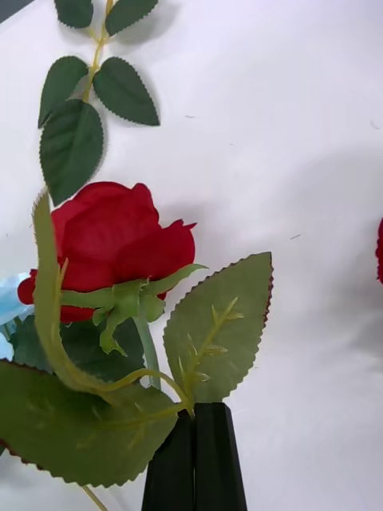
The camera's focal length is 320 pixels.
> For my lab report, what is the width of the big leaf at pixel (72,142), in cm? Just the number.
4.3
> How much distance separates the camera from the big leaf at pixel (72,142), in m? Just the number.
0.226
